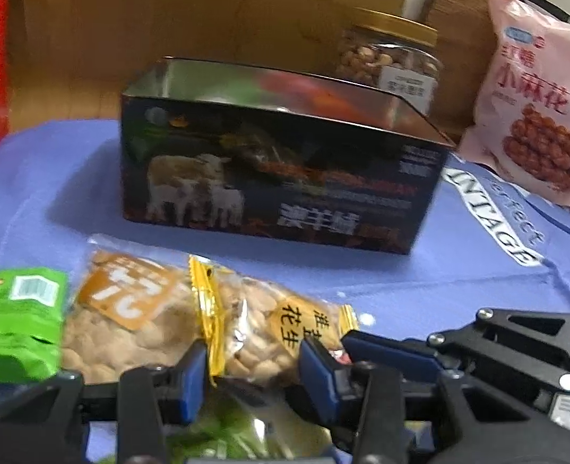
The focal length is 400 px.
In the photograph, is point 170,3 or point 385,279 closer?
point 385,279

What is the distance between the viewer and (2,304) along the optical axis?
0.472 feet

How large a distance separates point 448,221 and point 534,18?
0.291 metres

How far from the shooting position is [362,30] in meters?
0.346

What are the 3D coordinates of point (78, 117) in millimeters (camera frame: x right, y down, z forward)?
(-219, -126, 370)

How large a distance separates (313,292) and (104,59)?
0.319m

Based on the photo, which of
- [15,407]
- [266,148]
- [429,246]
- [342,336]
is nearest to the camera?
[15,407]

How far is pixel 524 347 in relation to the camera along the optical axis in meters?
0.138

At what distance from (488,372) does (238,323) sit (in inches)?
4.01

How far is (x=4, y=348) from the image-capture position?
126mm

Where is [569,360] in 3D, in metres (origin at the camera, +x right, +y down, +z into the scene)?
(0.110, 0.046, 0.117)

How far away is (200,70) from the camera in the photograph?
12.09 inches

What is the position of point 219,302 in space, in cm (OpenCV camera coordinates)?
(-2.5, 2.7, 15.2)

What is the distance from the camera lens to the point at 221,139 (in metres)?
0.219

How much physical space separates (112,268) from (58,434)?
139 mm

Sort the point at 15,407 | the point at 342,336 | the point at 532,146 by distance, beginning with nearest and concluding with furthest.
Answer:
1. the point at 15,407
2. the point at 342,336
3. the point at 532,146

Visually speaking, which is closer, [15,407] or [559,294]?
[15,407]

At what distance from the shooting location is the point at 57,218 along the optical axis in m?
0.224

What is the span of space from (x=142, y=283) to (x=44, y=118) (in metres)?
0.281

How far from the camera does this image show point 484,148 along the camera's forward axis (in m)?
0.466

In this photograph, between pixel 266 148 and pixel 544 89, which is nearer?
pixel 266 148

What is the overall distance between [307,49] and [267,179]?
9.64 inches

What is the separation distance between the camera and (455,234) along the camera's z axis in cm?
31.6
